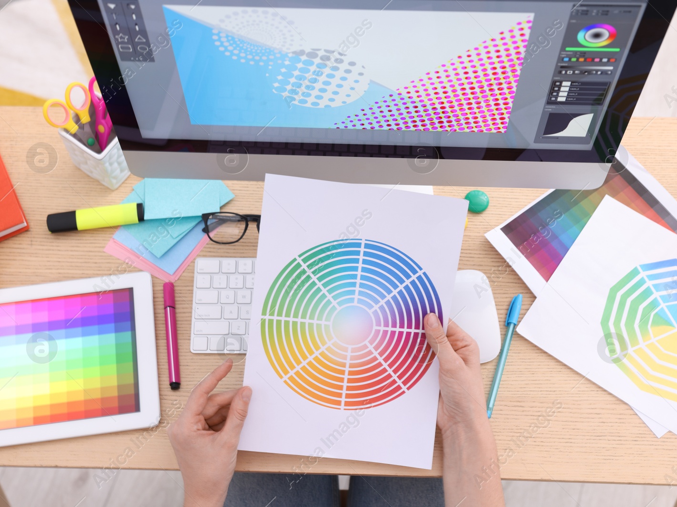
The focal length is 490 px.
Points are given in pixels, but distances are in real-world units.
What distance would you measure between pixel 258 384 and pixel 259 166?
12.4 inches

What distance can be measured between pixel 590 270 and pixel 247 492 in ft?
2.45

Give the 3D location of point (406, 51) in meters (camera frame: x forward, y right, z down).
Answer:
(0.55, 0.08, -0.23)

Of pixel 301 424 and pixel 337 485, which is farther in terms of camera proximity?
pixel 337 485

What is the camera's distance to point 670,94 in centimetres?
189

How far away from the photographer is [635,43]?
21.1 inches

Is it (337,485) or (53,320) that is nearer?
(53,320)

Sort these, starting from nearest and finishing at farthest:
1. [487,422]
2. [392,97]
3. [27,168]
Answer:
[392,97], [487,422], [27,168]

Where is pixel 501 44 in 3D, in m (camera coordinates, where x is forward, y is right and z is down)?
(0.54, 0.18, -0.23)

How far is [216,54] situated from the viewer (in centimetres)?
56

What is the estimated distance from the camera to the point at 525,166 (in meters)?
0.69

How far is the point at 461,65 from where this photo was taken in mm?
567

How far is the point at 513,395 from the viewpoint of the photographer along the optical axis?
2.51 ft

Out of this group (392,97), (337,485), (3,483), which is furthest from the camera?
(3,483)

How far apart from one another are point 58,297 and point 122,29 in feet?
1.50

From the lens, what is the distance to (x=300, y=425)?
71 cm

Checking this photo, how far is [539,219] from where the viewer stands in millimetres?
856

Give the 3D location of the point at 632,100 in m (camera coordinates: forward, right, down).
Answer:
(0.59, 0.35, -0.18)

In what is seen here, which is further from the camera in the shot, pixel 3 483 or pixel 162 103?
pixel 3 483

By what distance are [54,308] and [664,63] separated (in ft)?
7.39

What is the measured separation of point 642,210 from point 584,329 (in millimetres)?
246

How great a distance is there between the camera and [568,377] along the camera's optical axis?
771 millimetres

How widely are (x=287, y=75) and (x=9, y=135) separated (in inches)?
24.3
